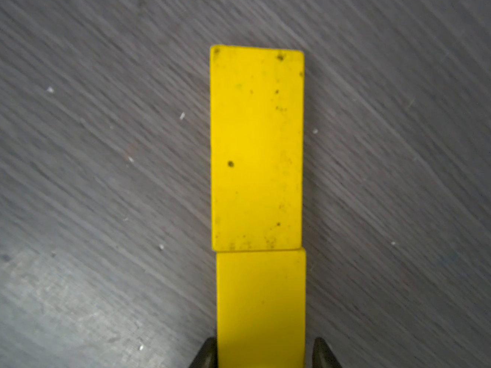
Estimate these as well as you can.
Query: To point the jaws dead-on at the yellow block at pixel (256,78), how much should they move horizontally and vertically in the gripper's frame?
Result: left by 0.5 cm, up by 8.7 cm
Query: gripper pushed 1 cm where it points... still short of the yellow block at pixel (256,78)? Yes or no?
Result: yes
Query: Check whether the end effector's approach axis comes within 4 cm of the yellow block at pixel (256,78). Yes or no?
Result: no
